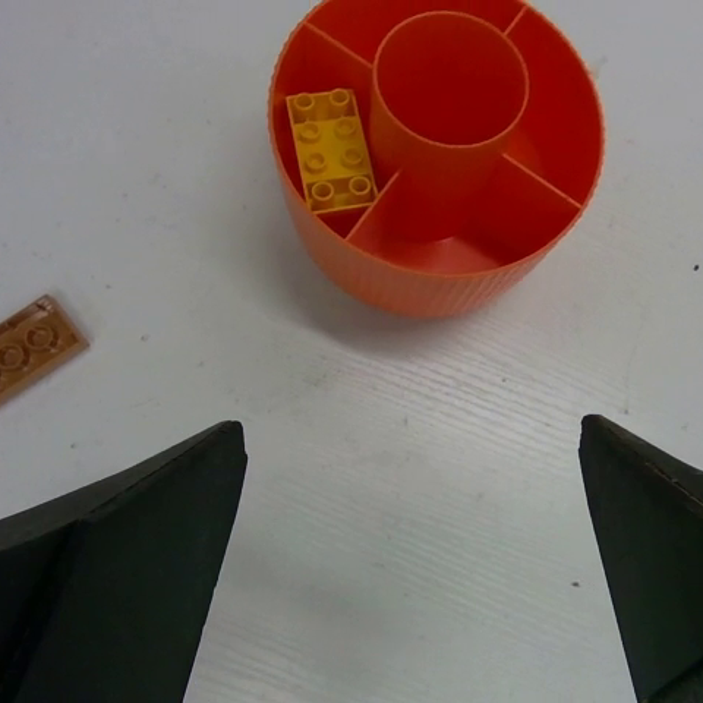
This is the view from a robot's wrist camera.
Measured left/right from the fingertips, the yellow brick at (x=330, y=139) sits 0.039 m left.
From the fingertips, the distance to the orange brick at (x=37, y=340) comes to 0.243 m.
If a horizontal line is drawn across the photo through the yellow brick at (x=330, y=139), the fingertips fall below it.
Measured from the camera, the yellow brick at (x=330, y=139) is 0.258 m away.
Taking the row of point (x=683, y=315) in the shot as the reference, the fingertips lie below it.
